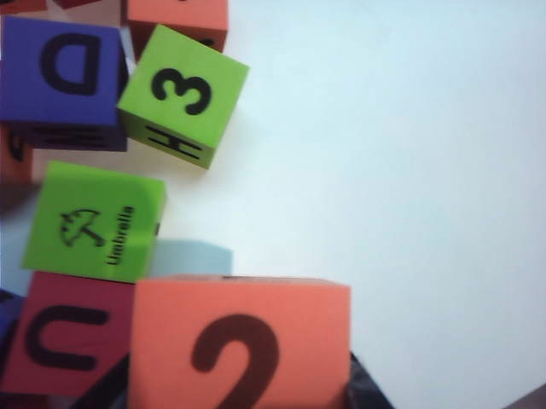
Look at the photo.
What's the as-the-crow-flies distance from the lime green block at 183,94 to the green umbrella block at 94,221?
[A] 75 millimeters
[B] 128 millimeters
=> [A] 75 millimeters
Please compute the straight-line distance between pixel 411,137 and pixel 526,78.
[A] 73 millimeters
[B] 217 millimeters
[C] 375 millimeters
[D] 126 millimeters
=> [D] 126 millimeters
Which object, pixel 411,137 or the lime green block at 183,94, has more distance to the camera?
[A] the lime green block at 183,94
[B] pixel 411,137
=> [B] pixel 411,137
Which of pixel 63,190 and pixel 431,68 is at the greater distance from the camera?
[A] pixel 431,68
[B] pixel 63,190
=> [A] pixel 431,68
Is the green umbrella block at 94,221 further back in the scene than pixel 316,144?
[A] No
[B] Yes
=> [A] No
Pixel 177,90 or pixel 526,78: which one is nearer the camera?
[A] pixel 526,78
[B] pixel 177,90
=> [B] pixel 177,90
